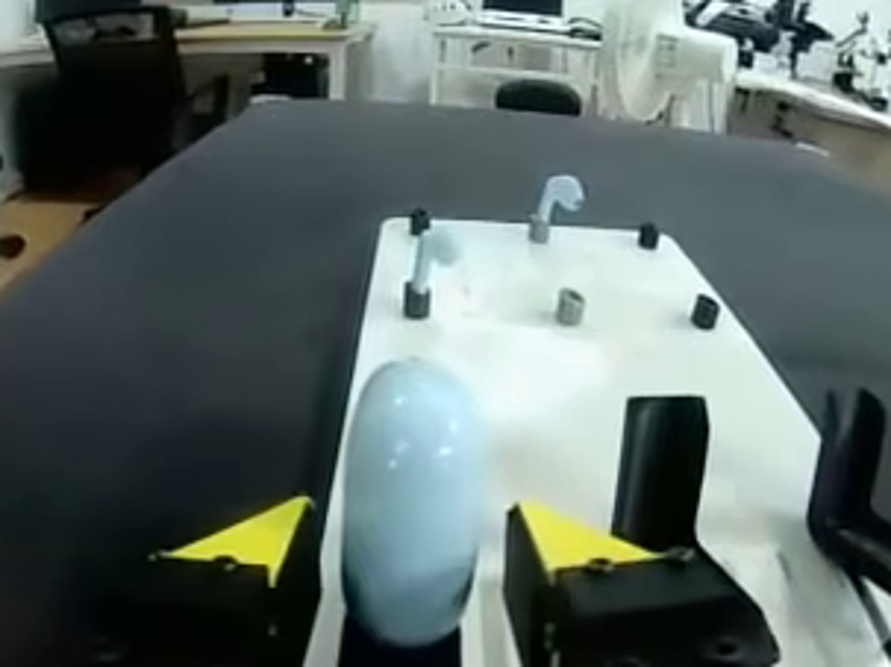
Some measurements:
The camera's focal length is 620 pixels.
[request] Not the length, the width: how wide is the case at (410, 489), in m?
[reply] 0.024 m
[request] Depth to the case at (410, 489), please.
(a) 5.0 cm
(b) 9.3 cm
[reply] b
